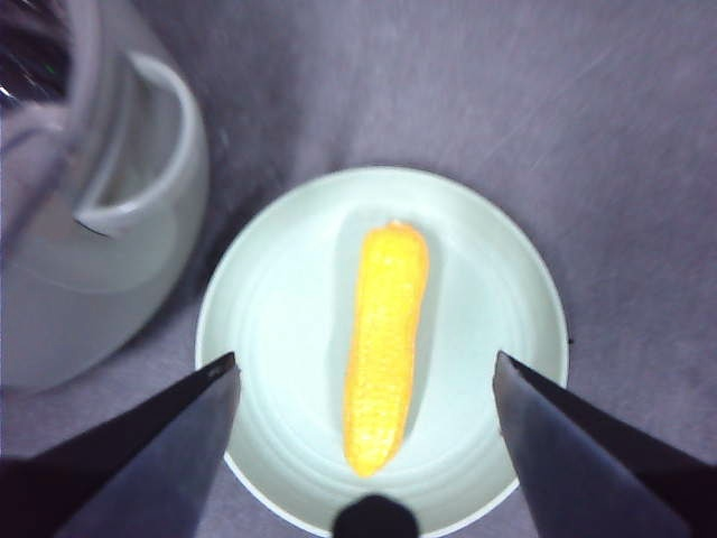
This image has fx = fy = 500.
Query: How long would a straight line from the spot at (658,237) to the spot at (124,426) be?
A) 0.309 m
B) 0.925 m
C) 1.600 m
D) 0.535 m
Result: A
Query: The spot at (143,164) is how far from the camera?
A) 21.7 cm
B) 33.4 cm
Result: A
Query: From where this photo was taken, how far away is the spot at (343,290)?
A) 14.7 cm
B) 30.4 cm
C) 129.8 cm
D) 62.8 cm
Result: B
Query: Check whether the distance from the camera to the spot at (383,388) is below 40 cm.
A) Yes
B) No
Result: A
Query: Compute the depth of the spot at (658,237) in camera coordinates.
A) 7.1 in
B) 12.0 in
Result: B
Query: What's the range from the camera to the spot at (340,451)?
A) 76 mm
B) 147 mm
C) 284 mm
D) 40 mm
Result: C
